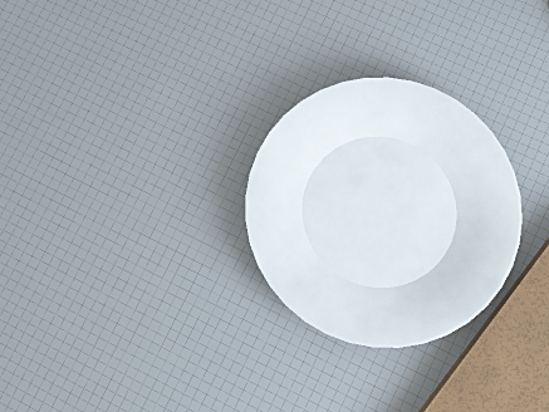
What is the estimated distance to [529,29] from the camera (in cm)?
69.9

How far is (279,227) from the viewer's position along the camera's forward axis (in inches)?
25.92

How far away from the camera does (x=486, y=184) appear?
0.665 meters

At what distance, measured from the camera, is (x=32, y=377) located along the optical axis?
64.8 centimetres

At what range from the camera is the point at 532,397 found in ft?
2.135

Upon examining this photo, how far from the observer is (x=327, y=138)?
67.4 centimetres

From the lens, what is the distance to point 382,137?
679 mm

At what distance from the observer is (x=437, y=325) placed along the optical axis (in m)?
0.642
